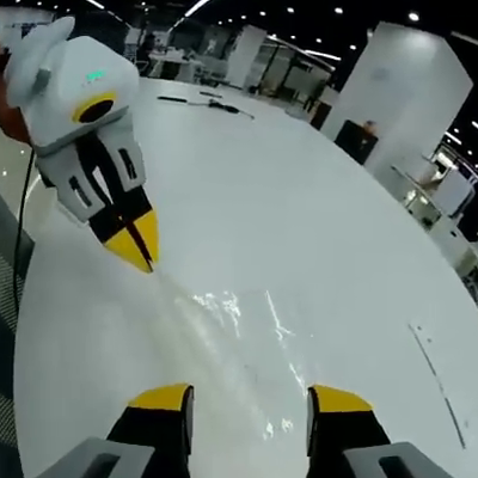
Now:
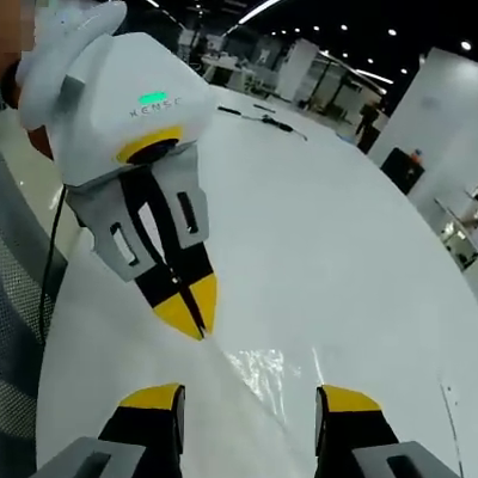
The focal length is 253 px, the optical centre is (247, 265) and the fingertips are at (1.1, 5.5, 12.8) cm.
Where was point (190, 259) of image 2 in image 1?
[132, 200]
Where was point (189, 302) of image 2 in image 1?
[135, 236]
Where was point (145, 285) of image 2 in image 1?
[97, 224]
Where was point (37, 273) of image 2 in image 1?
[9, 254]
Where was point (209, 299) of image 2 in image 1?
[152, 232]
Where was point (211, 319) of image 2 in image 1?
[156, 251]
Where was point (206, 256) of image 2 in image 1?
[145, 196]
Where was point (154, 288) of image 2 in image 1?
[105, 226]
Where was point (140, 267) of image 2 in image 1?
[92, 208]
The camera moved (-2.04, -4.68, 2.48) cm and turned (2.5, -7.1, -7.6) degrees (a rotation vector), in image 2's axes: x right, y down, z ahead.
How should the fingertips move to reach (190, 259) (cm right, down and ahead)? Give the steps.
Same point in image 1: (132, 200)
Lens distortion: too large to triangulate
Depth ~ 16.4 cm
Right of the camera = (x - centre x) * depth / focal length = (190 - 247) * 16.4 / 253 = -3.7 cm
Down from the camera = (y - centre y) * depth / focal length = (259 - 265) * 16.4 / 253 = -0.4 cm
Offset = (right, down, depth) - fingertips = (-3.7, -0.4, 16.4) - (1.1, 5.5, 12.8) = (-4.8, -5.9, 3.6) cm
Between the fingers? no
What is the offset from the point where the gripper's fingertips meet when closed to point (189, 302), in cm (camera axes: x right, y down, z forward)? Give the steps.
Same point in image 1: (135, 236)
Lens distortion: small
Without the rotation = (135, 236) rotated by (-2.5, 7.1, 7.6) degrees = (175, 236)
Parallax in y = 236 - 302 = -66 px
Pixels from centre = 236 - 265 = -29 px
Depth = (focal length * move down - pixels from centre * move ahead) / parallax = (253 * (-4.68) - (-29) * 2.48) / (-66) = (-1184.04 - (-71.92)) / (-66) = -1112.12 / (-66) = 16.9 cm
Right of the camera ~ -4.0 cm
Down from the camera ~ 2.5 cm
Offset = (right, down, depth) - fingertips = (-4.0, 2.5, 16.9) - (1.1, 5.5, 12.8) = (-5.1, -3.0, 4.1) cm
Between the fingers? no
